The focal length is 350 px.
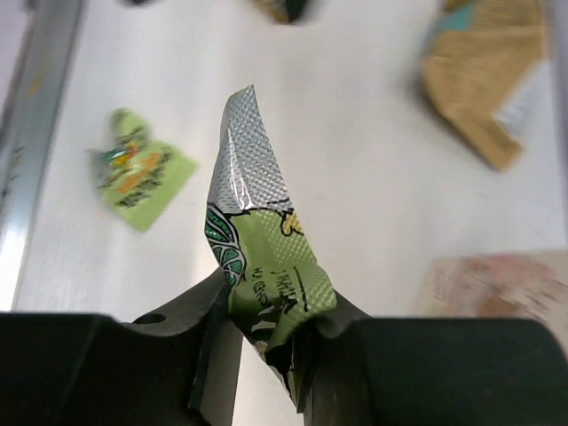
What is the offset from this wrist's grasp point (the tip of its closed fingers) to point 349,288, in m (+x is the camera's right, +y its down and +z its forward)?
(0.082, 0.066, 0.257)

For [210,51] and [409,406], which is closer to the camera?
[409,406]

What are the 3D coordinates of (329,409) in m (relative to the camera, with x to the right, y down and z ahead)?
(0.008, 0.035, 0.063)

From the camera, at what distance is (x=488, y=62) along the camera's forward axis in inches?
17.09

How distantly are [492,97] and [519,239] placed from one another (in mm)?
213

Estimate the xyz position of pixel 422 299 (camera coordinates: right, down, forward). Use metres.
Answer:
(0.159, 0.094, 0.398)

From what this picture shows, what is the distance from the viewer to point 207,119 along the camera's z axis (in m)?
0.39

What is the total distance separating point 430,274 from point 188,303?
15.04 inches

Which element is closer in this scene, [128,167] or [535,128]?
[128,167]

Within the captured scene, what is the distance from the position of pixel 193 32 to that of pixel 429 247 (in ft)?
1.30

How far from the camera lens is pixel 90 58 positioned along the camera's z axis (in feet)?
1.19

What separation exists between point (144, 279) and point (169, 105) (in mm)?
189

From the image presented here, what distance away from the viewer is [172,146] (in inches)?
14.63

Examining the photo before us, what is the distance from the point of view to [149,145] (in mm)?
360

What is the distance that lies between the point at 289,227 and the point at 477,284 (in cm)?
31.0

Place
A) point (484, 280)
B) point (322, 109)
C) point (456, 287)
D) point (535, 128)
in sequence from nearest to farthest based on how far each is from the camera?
point (484, 280) → point (456, 287) → point (322, 109) → point (535, 128)

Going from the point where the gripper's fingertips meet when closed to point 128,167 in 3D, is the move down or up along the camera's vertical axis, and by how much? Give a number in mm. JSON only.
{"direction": "up", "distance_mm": 66}

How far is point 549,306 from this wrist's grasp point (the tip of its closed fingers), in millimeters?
237

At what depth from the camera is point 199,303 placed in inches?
3.42

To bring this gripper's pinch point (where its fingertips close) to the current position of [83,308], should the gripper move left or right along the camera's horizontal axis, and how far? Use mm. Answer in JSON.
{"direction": "left", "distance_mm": 178}

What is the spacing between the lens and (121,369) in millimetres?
42

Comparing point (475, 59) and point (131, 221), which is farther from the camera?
point (475, 59)

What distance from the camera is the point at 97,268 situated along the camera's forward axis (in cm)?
32.7

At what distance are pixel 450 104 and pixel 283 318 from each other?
45.2 centimetres

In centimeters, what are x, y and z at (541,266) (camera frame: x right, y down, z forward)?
(21.3, 4.0, 28.5)

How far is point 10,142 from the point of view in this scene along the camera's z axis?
0.33m

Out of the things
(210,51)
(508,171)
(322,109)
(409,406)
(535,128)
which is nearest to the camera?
(409,406)
